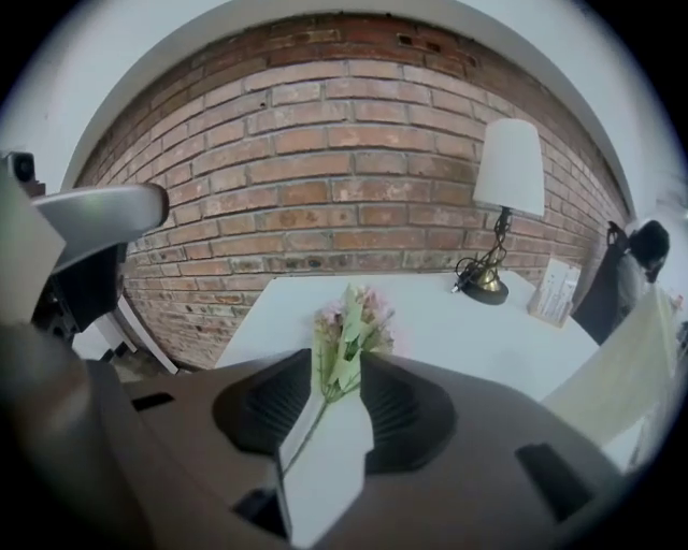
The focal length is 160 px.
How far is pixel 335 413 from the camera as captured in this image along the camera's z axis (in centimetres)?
15.0

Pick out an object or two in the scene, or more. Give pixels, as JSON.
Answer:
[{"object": "flowers", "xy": [350, 329]}]

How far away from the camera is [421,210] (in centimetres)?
34.5

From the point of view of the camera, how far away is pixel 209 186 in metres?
0.317

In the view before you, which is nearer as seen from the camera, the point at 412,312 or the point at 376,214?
the point at 412,312

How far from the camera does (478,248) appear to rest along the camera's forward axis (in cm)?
38.3

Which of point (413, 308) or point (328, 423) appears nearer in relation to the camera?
point (328, 423)

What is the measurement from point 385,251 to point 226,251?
0.432 m

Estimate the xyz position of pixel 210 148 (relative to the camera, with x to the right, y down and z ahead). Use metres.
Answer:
(-0.311, -0.307, 0.273)

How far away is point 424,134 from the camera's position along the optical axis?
26.6 cm

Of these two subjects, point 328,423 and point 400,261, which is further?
point 400,261

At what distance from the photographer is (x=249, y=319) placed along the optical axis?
11.47 inches

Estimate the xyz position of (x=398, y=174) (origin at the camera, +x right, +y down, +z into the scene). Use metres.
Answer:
(0.131, -0.219, 0.311)

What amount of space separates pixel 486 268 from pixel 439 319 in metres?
0.187

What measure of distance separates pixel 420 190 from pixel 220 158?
1.565 ft

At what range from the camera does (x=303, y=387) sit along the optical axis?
3.69 inches

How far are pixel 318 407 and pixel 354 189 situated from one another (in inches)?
15.17

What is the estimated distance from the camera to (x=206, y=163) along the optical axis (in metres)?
0.290
